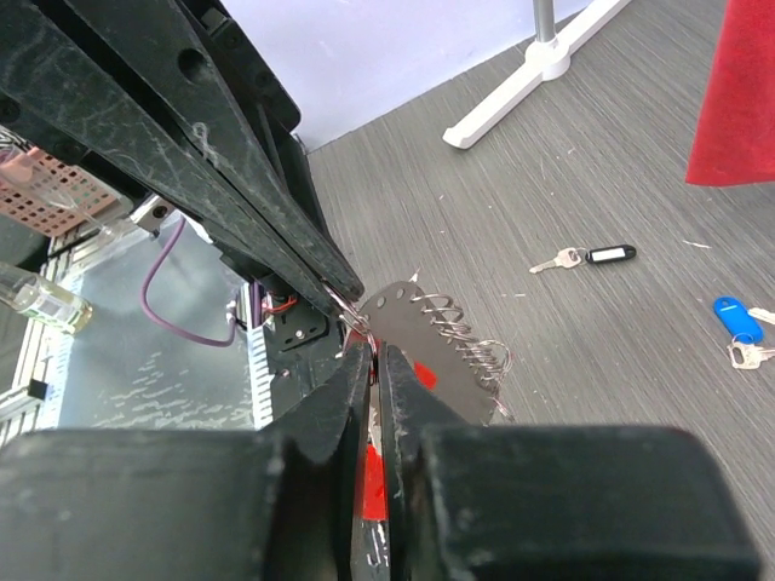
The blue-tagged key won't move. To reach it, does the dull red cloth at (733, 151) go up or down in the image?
Down.
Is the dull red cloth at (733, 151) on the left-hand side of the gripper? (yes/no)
No.
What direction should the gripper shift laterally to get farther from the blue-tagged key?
Left.
